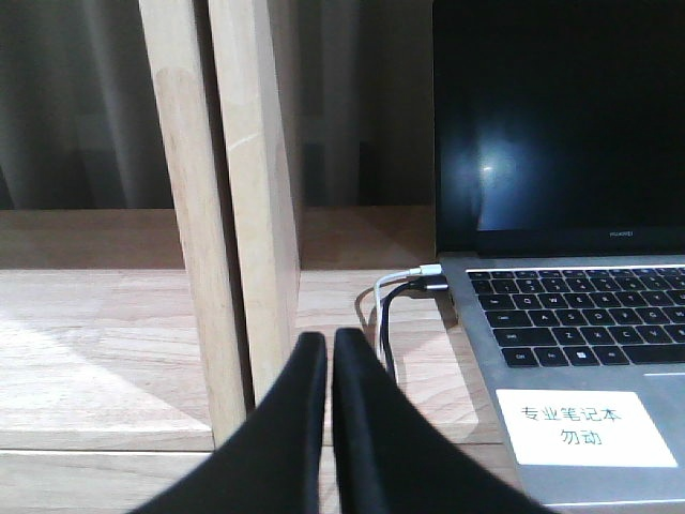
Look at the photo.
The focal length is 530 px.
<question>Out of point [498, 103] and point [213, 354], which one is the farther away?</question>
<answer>Point [498, 103]</answer>
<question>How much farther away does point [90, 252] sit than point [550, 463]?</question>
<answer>221 millimeters</answer>
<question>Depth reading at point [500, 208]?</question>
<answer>442 millimeters</answer>
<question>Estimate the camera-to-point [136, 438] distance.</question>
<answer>306 millimeters</answer>
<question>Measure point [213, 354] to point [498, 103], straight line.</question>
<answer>303 millimeters</answer>
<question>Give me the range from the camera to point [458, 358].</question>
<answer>349 millimeters</answer>
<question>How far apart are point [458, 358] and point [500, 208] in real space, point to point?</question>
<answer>150 millimeters</answer>
